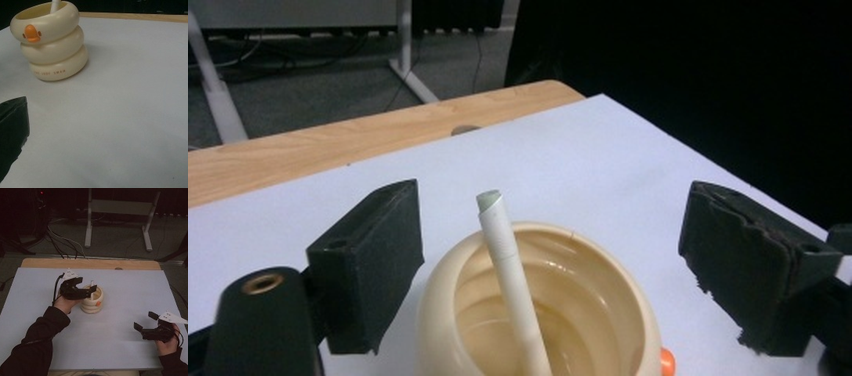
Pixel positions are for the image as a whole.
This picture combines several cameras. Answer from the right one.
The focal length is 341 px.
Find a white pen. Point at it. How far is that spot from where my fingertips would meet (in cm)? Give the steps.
Where the fingertips would meet: at (549, 210), depth ≈ 11.4 cm
White pen: at (510, 270), depth ≈ 14.5 cm
Forward = object depth - fingertip depth = 14.5 - 11.4 = 3.1 cm
Right of the fingertips ≈ -1.4 cm
Down from the fingertips ≈ 2.7 cm
Straight-line distance = √(forward² + right² + down²) = √(3.1² + (-1.4)² + 2.7²) = 4.3 cm
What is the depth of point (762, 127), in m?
0.830
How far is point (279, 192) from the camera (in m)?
0.271
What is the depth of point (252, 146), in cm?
32.8
